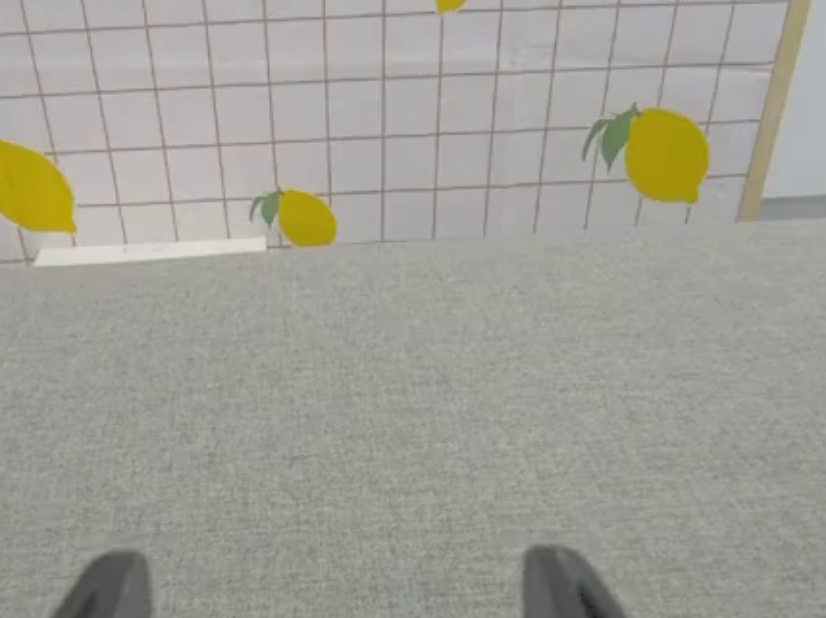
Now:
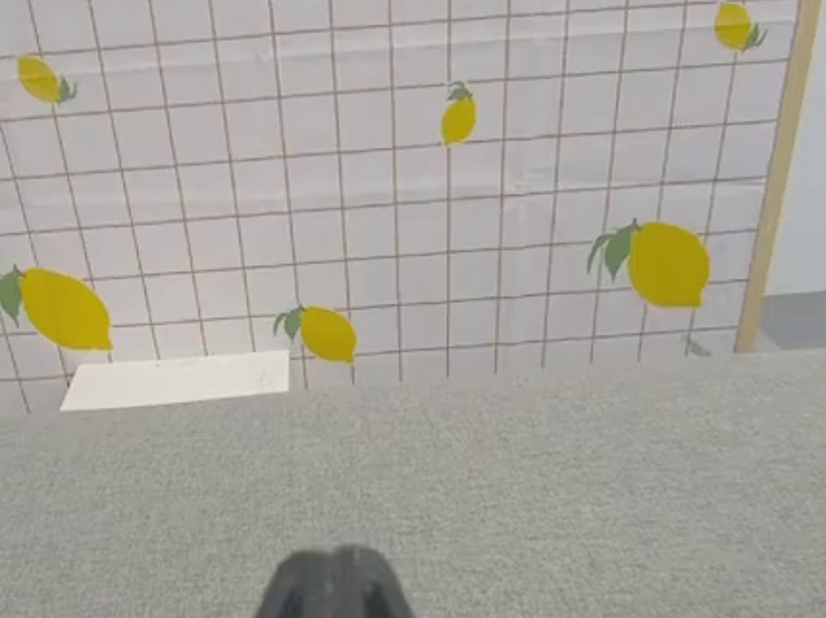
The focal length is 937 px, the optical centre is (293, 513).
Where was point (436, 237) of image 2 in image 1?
[424, 117]
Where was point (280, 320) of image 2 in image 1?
[256, 204]
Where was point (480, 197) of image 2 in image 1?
[473, 74]
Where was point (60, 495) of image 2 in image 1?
[26, 343]
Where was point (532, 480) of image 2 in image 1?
[557, 331]
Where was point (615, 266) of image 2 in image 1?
[611, 155]
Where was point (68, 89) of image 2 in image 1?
out of view
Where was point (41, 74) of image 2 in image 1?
out of view
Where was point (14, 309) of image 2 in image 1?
out of view
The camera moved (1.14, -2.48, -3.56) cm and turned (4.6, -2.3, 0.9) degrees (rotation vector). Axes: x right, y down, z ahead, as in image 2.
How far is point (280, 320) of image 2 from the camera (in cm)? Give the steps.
In image 1: (256, 204)
Lens distortion: small
With the camera's turn undone = (256, 204) rotated by (-4.6, 2.3, -0.9) degrees = (290, 286)
Shift in y = 286 − 320 = -34 px
Pixels from centre = 286 − 513 = -227 px
Depth = (focal length × move down − pixels from centre × move ahead) / shift = (937 × (-2.48) − (-227) × (-3.56)) / (-34) = (-2323.76 − 808.12) / (-34) = -3131.88 / (-34) = 92.1 cm
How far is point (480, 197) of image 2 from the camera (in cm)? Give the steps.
In image 1: (473, 74)
Lens distortion: small
With the camera's turn undone = (473, 74) rotated by (-4.6, 2.3, -0.9) degrees = (499, 156)
Shift in y = 156 − 197 = -41 px
Pixels from centre = 156 − 513 = -357 px
Depth = (focal length × move down − pixels from centre × move ahead) / shift = (937 × (-2.48) − (-357) × (-3.56)) / (-41) = (-2323.76 − 1270.92) / (-41) = -3594.68 / (-41) = 87.7 cm
